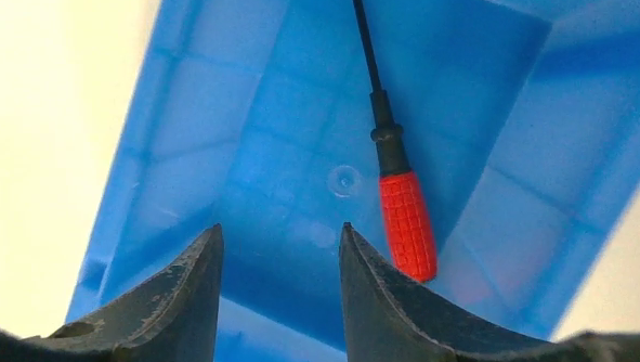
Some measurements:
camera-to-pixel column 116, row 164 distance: 15.3cm
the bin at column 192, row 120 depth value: 18.1cm
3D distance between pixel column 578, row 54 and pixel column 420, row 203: 9.4cm
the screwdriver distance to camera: 23.8cm
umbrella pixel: not in this picture
